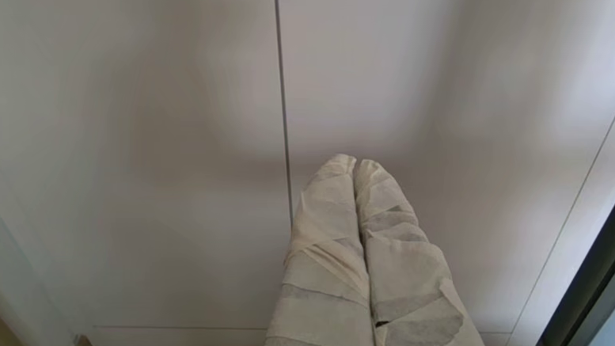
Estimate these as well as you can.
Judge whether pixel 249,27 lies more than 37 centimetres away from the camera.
Yep
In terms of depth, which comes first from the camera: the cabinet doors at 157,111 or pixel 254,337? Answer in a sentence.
Between pixel 254,337 and the cabinet doors at 157,111, the nearer to the camera turns out to be the cabinet doors at 157,111.
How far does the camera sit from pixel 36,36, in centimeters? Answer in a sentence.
The camera is separated from pixel 36,36 by 60.4 centimetres.
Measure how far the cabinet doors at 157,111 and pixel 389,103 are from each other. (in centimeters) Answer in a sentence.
distance from the cabinet doors at 157,111 to pixel 389,103 is roughly 30.1 centimetres
